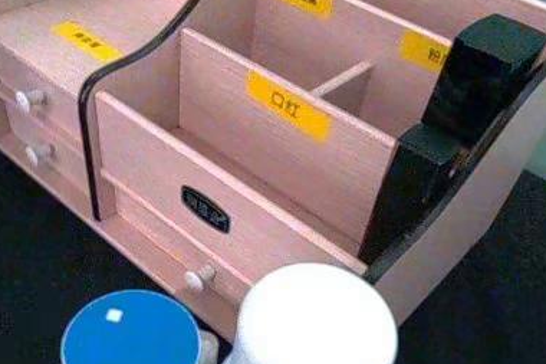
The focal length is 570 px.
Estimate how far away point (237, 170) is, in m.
0.31
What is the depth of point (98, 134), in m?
0.29
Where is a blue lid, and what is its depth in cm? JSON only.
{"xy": [131, 346], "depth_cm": 21.9}
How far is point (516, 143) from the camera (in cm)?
25.7
